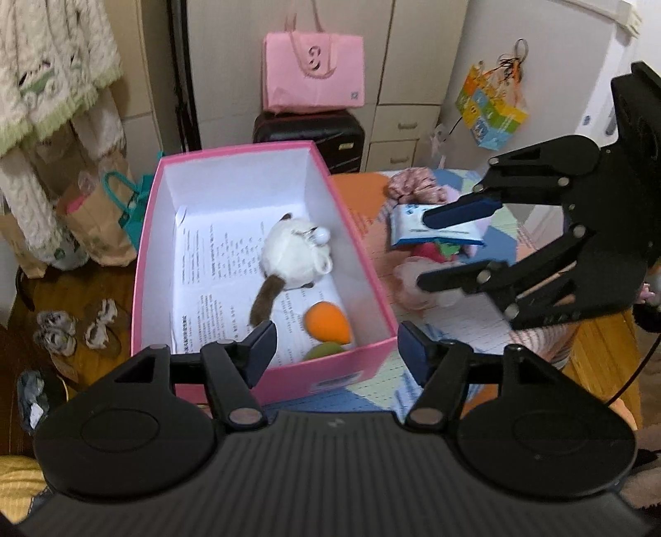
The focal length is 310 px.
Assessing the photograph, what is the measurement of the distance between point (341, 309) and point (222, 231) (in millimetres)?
199

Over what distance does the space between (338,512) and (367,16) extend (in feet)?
3.84

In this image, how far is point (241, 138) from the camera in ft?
3.42

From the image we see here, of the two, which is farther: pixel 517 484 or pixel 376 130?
pixel 376 130

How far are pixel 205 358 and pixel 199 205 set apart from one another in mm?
364

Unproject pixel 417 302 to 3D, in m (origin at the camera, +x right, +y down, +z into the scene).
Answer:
(0.099, 0.057, 0.353)

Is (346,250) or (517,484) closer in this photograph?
(517,484)

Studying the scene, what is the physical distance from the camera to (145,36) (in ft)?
2.29

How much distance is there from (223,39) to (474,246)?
915mm

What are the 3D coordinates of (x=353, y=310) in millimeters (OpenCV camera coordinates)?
(20, 57, 315)

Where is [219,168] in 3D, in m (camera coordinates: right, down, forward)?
(-0.150, -0.113, 0.375)

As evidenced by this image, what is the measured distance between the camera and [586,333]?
110.3cm

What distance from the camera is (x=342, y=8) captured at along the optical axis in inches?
30.54

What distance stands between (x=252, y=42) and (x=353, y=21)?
0.35 metres

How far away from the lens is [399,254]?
42.4cm

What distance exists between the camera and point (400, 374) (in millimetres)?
311

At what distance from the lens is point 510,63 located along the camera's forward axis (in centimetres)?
76.3

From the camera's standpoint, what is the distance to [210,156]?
1.176 ft

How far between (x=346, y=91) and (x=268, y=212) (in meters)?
0.66

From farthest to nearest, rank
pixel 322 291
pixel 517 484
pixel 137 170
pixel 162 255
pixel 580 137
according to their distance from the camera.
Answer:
pixel 137 170
pixel 322 291
pixel 162 255
pixel 580 137
pixel 517 484

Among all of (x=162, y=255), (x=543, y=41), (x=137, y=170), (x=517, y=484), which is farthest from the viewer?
(x=137, y=170)

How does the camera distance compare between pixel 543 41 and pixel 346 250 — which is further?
pixel 543 41

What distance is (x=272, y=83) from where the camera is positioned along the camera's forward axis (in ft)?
2.67
